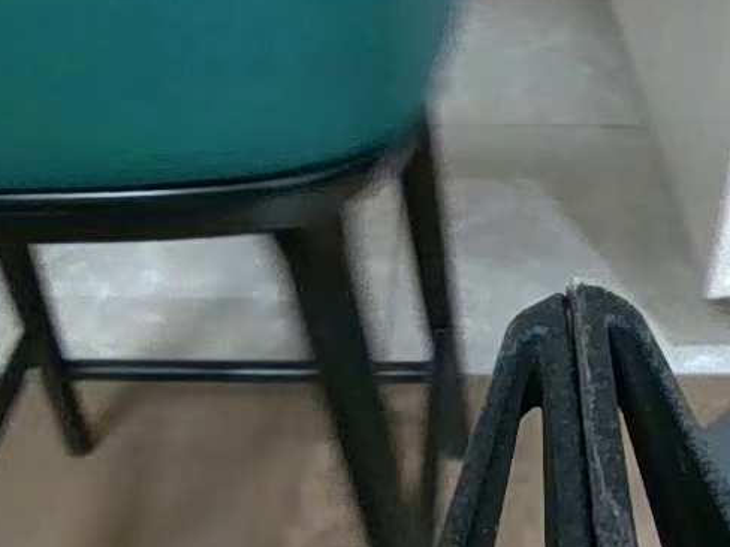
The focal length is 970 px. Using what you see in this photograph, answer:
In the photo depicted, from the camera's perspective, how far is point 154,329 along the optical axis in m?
1.227

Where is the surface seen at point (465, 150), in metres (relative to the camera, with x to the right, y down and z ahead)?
(0.165, -0.194, 1.542)

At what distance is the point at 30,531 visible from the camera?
0.990 m

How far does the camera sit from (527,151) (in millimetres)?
1531

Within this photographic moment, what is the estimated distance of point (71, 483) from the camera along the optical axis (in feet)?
3.402

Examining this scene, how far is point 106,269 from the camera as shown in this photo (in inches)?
52.52

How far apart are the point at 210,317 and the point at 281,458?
0.855ft

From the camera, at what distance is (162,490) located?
3.341 feet

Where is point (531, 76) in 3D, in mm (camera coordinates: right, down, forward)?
(304, -352, 1742)

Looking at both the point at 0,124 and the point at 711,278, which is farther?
the point at 711,278

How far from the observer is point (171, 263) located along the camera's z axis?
133.4 centimetres

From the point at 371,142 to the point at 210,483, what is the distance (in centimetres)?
68.3

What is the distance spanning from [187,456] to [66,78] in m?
0.750

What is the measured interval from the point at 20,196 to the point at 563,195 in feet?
3.635

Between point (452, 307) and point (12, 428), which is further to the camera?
point (12, 428)

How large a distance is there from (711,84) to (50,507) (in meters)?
0.840

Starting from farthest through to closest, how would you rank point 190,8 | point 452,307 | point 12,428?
point 12,428
point 452,307
point 190,8

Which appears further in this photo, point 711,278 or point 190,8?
point 711,278

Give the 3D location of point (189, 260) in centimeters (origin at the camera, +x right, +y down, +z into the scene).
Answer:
(-22.8, -1.4, 133.5)

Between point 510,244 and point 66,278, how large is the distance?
59.0 centimetres

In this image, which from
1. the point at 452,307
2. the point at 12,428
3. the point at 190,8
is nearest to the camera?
the point at 190,8

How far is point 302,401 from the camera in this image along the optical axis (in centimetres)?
110.7

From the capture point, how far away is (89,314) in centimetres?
125.9
